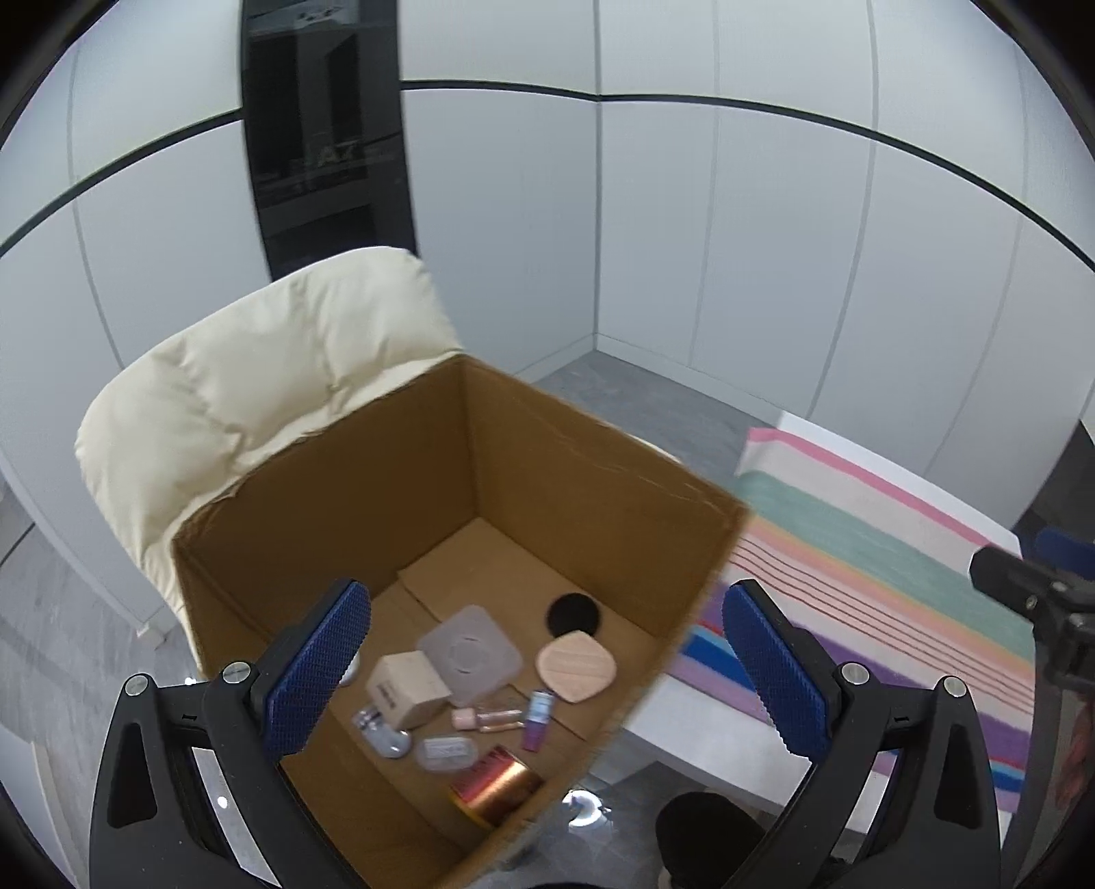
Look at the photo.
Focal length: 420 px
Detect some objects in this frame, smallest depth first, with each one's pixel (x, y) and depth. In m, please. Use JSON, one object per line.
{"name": "copper wire spool", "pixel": [499, 783], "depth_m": 0.239}
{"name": "small white box", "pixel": [406, 688], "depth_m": 0.283}
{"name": "clear plastic container", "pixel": [443, 753], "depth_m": 0.284}
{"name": "pink lip gloss tube", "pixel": [537, 717], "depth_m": 0.309}
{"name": "clear glass bottle", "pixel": [482, 719], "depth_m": 0.313}
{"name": "clear plastic container", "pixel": [469, 650], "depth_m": 0.344}
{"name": "black round lid", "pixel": [572, 612], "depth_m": 0.401}
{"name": "brown cardboard box", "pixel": [462, 484], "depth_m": 0.446}

